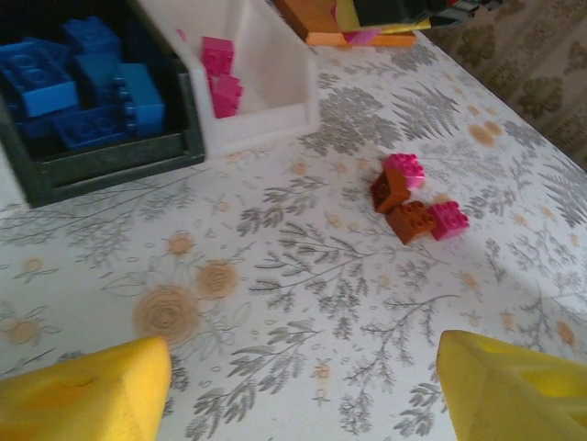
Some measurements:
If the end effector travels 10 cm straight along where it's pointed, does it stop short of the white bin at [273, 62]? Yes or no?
Yes
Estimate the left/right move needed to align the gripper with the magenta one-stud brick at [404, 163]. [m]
0.110 m to the right
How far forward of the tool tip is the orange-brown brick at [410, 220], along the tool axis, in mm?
Approx. 226 mm
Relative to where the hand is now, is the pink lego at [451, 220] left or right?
Right
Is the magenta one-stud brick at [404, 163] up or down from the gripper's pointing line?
Down
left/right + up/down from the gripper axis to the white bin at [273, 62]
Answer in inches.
1.0 in to the left, 2.3 in up
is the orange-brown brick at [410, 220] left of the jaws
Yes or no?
No
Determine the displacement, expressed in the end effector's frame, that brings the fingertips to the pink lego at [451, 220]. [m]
0.147 m to the right, 0.078 m down, 0.240 m forward
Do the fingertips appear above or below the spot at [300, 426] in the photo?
Above
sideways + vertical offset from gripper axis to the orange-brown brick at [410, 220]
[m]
0.102 m to the right, 0.070 m down
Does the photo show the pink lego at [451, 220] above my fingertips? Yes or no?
Yes
